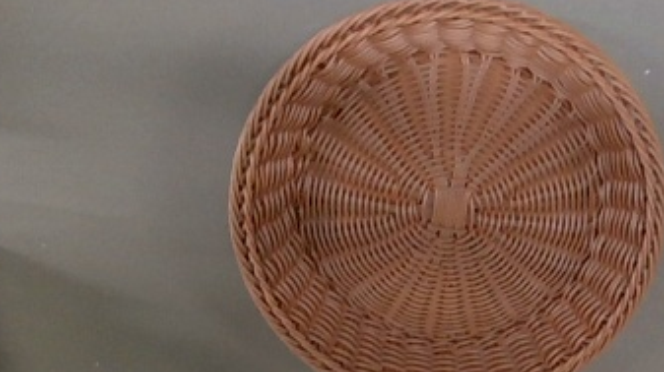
I'm about to grab the basket. How wide is it?
(a) 94 cm (b) 29 cm (c) 52 cm

b

